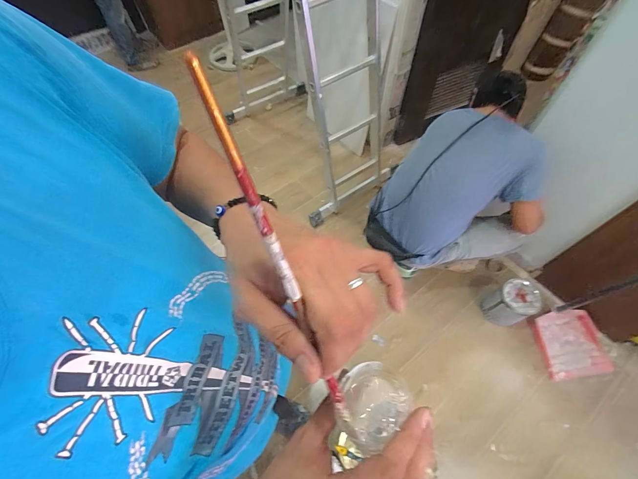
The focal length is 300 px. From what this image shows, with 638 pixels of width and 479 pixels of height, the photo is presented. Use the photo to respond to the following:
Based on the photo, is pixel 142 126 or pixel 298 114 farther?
pixel 298 114

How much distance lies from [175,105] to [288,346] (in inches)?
11.66

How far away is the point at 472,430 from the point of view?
4.018 feet

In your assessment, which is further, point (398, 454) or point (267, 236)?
point (398, 454)

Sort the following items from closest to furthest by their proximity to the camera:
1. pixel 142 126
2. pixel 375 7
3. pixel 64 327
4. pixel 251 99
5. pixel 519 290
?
1. pixel 64 327
2. pixel 142 126
3. pixel 375 7
4. pixel 519 290
5. pixel 251 99

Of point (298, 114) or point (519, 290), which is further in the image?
point (298, 114)

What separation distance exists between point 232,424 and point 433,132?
1.23 meters

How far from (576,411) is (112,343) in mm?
1711

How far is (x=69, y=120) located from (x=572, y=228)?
5.369ft

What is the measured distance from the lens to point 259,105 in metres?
2.25

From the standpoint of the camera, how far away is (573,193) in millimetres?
1233

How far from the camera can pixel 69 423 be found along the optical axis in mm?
186

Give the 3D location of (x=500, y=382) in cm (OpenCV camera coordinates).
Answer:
(80.2, 63.0, 132.0)

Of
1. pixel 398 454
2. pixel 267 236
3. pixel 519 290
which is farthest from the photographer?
pixel 519 290

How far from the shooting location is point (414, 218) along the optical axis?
1.21 m

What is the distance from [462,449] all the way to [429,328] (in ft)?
1.61

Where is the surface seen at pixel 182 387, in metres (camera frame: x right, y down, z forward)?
(-0.120, 0.131, 0.264)

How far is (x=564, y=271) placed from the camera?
1.38 m

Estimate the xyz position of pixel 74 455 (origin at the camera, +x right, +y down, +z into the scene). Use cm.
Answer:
(-15.3, 13.5, 18.8)

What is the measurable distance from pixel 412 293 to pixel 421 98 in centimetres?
120.7

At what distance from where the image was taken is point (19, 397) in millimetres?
164

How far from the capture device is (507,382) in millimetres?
1314

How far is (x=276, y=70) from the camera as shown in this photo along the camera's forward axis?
2.50 meters
